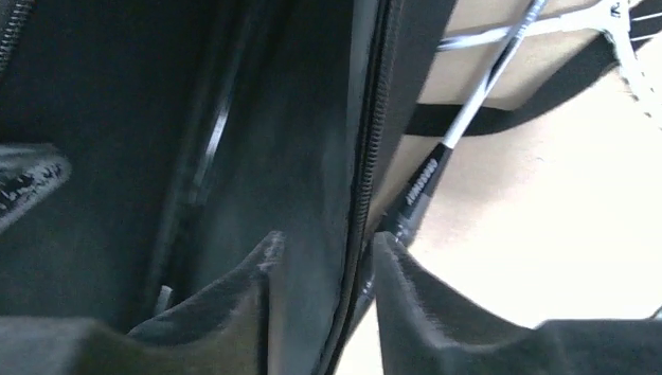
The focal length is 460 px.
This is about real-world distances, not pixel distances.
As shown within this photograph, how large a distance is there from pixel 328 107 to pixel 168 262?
117 millimetres

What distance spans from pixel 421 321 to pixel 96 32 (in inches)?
5.62

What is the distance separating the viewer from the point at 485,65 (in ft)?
0.838

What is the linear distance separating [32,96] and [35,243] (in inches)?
2.09

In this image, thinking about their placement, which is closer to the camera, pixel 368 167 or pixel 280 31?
pixel 368 167

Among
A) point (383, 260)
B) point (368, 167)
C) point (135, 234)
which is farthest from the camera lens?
point (135, 234)

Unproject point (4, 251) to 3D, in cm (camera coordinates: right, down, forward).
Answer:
(-10.7, 2.1, 15.0)

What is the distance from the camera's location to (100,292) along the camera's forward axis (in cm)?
20.3

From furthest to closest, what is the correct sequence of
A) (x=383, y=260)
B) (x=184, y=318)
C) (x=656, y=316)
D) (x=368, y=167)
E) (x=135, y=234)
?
(x=656, y=316) > (x=135, y=234) > (x=368, y=167) > (x=383, y=260) > (x=184, y=318)

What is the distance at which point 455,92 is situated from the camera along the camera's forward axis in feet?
0.859

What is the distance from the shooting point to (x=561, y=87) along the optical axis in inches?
9.55

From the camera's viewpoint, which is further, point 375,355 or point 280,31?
point 375,355

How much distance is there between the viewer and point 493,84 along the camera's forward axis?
248 millimetres

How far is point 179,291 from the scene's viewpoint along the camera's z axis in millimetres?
250

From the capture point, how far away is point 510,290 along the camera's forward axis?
26.2cm

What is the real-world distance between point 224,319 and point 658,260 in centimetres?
24.9

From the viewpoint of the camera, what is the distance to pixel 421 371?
0.204ft

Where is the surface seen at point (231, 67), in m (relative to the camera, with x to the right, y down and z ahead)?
(-0.051, -0.061, 0.235)

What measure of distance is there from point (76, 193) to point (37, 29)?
6.4cm

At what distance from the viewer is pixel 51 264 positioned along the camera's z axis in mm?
172

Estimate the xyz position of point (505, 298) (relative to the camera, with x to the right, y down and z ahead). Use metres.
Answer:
(0.101, 0.064, 0.264)

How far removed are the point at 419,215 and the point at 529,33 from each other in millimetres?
113

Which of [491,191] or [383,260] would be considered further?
[491,191]
